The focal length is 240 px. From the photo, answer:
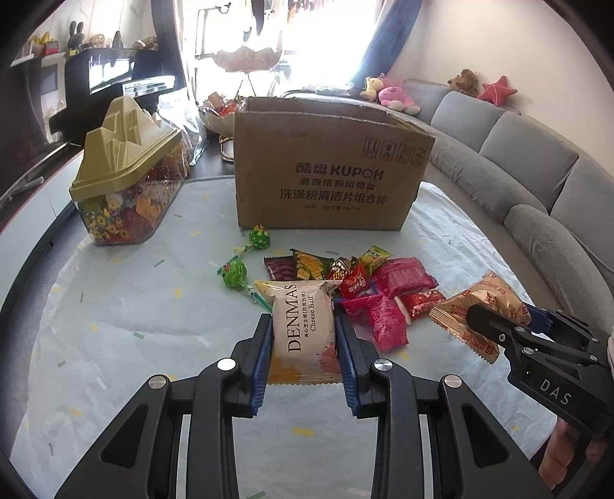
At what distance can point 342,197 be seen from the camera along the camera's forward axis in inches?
10.78

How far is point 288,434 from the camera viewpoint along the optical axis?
13.5 cm

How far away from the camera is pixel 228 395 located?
2.52 inches

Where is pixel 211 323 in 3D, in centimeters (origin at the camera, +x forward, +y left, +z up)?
(19.5, 8.3, -5.6)

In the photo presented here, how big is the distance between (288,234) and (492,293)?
235mm

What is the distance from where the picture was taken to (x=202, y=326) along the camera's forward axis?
0.192 meters

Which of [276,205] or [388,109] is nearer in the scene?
[276,205]

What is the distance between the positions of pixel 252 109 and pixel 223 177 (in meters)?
0.145

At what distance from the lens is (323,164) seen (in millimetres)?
240

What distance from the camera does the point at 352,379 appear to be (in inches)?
2.80

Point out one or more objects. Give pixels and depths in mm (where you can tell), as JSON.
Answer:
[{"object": "grey sofa", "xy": [529, 165]}, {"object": "cream Cheese Ball packet", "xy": [303, 330], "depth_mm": 105}, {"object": "brown cardboard box", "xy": [330, 169], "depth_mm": 245}, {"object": "gold mountain-shaped lid", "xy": [127, 180], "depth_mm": 200}]

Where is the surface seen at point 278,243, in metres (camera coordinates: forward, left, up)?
(0.281, 0.031, 0.021)

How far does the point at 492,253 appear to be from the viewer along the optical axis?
31.9 centimetres

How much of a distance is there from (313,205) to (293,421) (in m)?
0.229

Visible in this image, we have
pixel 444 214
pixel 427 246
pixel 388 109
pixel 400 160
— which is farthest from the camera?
pixel 388 109

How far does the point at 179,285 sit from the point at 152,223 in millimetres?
119

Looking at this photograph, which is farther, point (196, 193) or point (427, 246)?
point (196, 193)

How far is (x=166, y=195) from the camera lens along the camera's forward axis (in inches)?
12.11
